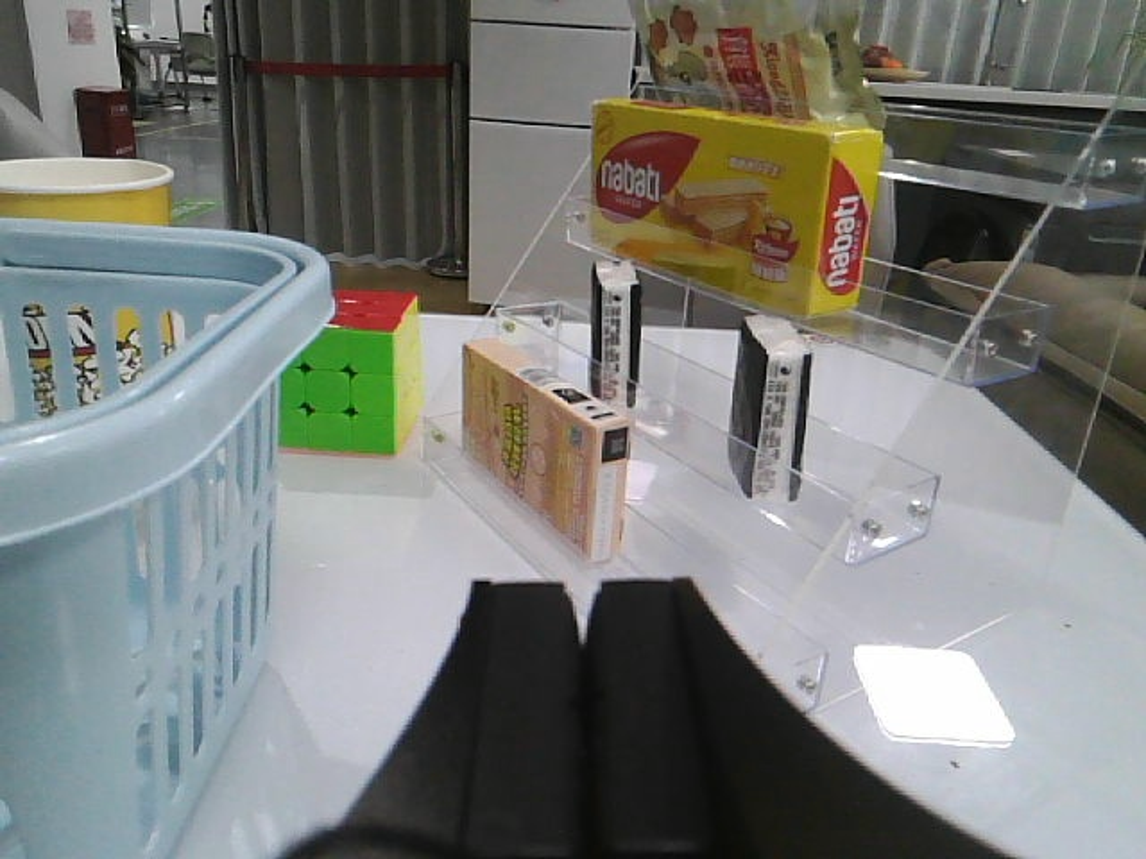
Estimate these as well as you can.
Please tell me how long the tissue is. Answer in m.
around 0.083 metres
